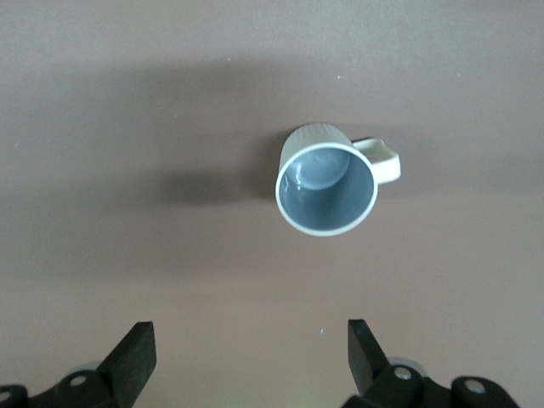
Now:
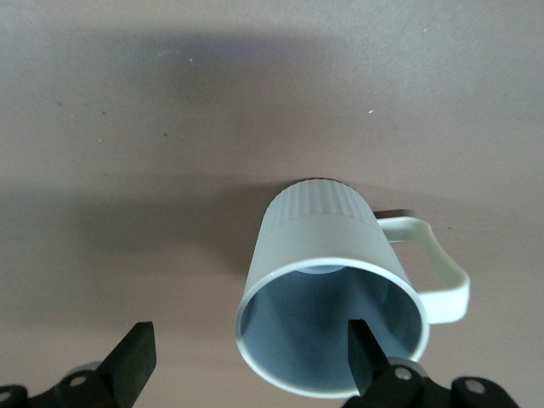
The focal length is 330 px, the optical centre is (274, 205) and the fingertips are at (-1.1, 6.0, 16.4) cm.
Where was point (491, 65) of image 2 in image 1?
[405, 40]
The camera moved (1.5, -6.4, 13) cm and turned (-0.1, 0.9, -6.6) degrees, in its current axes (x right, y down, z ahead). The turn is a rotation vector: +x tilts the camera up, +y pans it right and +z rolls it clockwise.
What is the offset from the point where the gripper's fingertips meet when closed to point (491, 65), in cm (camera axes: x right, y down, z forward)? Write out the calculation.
In image 1: (405, 40)
Lens distortion: small
Without the rotation = (405, 40) rotated by (0.1, -0.9, 6.6) degrees = (417, 56)
Shift in x = 417 − 491 = -74 px
Pixels from centre = 417 − 274 = 143 px
Depth = (focal length × move right − pixels from centre × move ahead) / shift = (330 × 1.5 − 143 × 13) / (-74) = (495 − 1859) / (-74) = -1364 / (-74) = 18.4 cm
Right of the camera ≈ 12.3 cm
Down from the camera ≈ -7.9 cm
Offset = (right, down, depth) − fingertips = (12.3, -7.9, 18.4) − (-1.1, 6.0, 16.4) = (13.4, -13.9, 2.0) cm
Between the fingers? no
